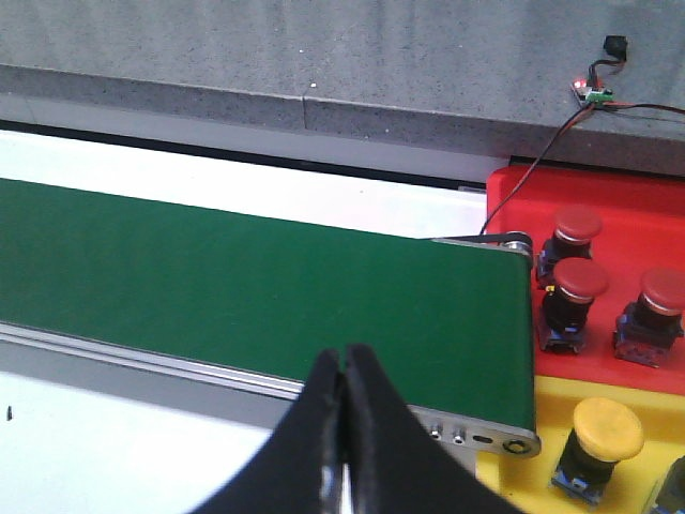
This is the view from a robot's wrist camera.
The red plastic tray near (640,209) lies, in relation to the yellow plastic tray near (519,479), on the right side of it in the image.
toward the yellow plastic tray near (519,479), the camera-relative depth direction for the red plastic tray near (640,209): closer
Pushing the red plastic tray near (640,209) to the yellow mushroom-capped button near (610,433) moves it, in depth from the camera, closer
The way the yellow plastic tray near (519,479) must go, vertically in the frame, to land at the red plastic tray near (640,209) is up.
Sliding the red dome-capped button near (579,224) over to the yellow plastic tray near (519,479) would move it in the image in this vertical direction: down.
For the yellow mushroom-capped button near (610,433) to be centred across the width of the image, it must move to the left.
